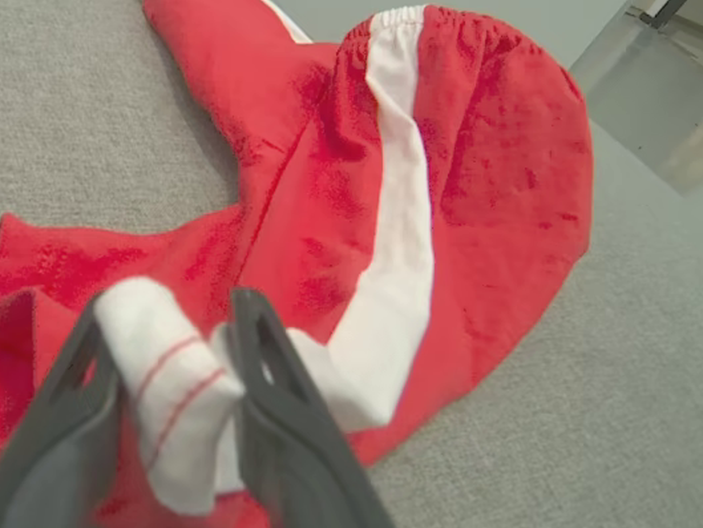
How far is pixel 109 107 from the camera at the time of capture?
0.231 m

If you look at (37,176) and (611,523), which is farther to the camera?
(611,523)

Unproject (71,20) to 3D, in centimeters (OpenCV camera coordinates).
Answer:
(-11.7, -10.6, 26.1)

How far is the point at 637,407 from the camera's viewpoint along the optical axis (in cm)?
30.1

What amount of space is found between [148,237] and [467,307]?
0.355 ft

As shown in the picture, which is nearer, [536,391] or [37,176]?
[37,176]

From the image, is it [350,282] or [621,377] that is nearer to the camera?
[350,282]

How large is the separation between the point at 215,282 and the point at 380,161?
0.074 m

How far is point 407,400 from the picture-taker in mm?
190

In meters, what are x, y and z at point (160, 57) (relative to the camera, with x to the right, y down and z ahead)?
(-0.083, -0.092, 0.280)

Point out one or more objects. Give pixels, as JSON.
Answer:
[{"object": "hem", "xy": [172, 402]}]

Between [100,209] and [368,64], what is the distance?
0.352 feet

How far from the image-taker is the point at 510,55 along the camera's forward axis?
0.841 feet

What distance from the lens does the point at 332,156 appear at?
22.2 cm

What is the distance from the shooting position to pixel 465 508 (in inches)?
8.01

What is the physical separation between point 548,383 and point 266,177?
5.40 inches

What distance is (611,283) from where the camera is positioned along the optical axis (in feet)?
1.216

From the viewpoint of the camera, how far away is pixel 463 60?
25.1cm
